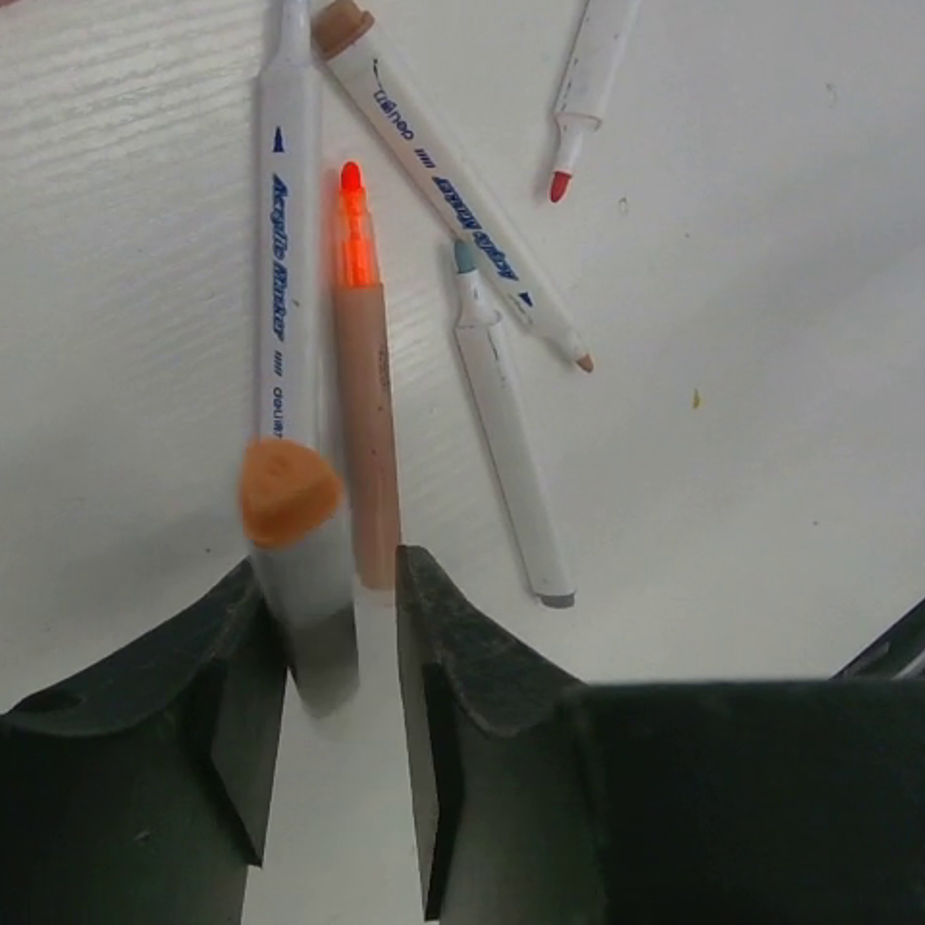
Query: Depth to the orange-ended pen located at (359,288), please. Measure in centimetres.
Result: 17 centimetres
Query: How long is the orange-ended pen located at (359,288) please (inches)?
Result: 4 inches
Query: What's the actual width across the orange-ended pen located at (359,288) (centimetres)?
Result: 1 centimetre
